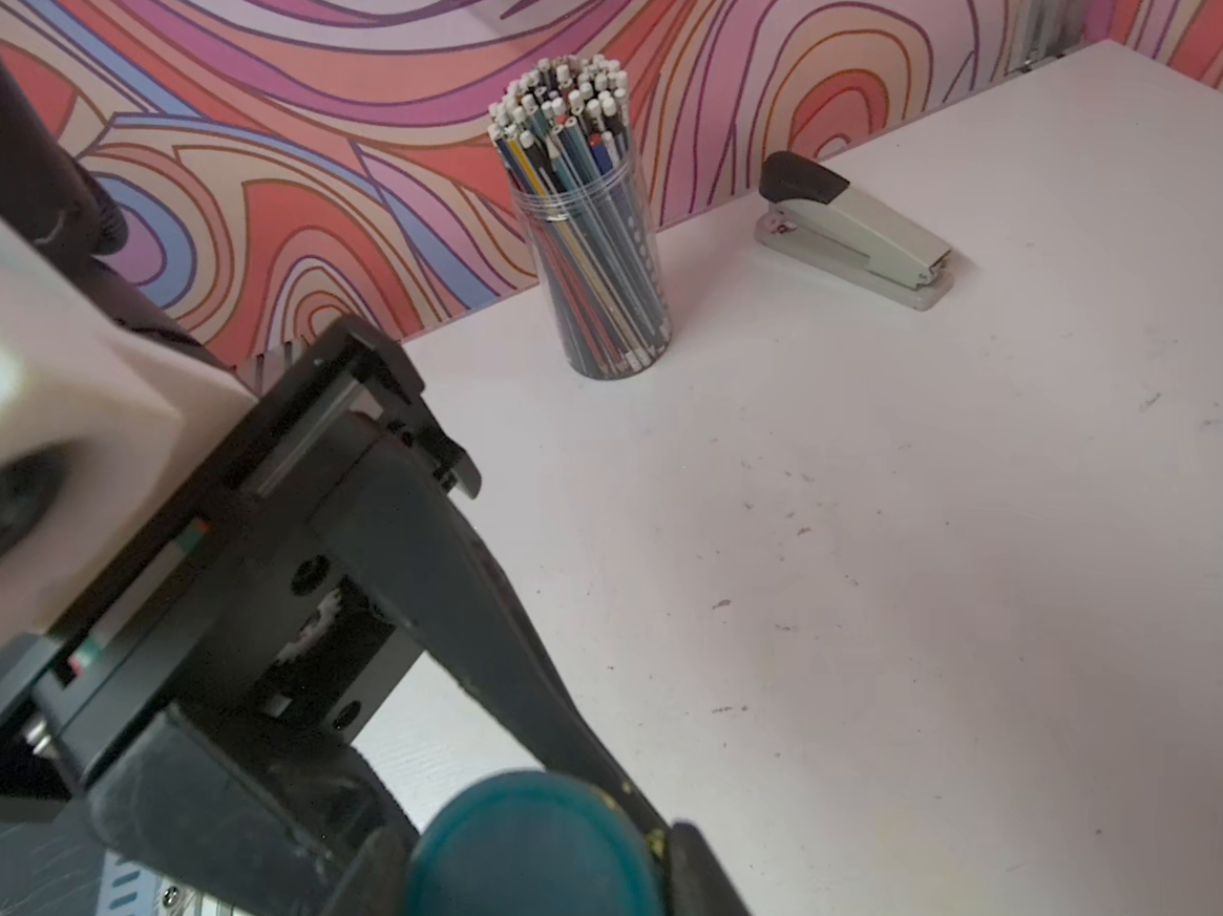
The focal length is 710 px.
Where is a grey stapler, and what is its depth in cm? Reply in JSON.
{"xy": [828, 221], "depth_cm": 49.7}
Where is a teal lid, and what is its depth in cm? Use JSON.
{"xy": [534, 913], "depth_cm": 8.5}
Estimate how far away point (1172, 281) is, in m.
0.43
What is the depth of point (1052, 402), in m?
0.41
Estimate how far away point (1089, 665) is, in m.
0.33
